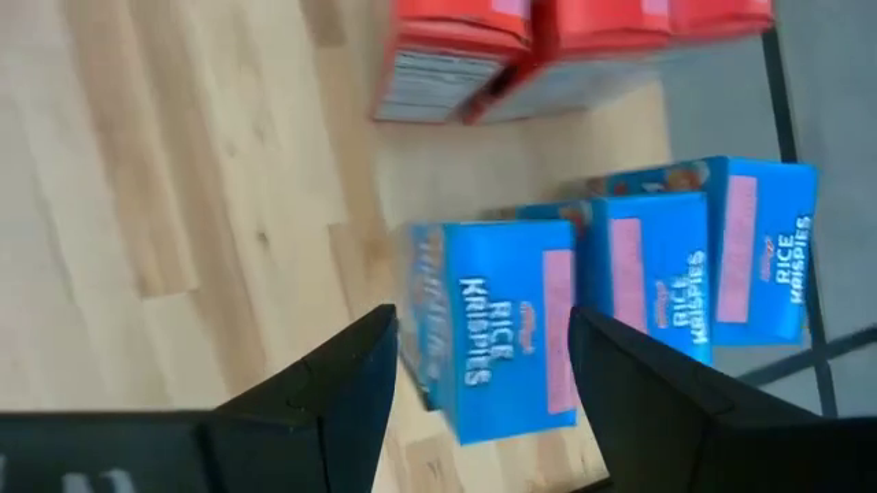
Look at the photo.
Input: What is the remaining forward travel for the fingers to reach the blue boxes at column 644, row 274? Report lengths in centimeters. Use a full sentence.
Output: In the pointing direction, the distance still to close between the jaws and the blue boxes at column 644, row 274 is 3.9 cm.
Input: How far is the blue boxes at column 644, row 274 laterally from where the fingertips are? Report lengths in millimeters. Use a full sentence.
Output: Compared with the fingertips, the blue boxes at column 644, row 274 sits off to the side by 57 mm right.
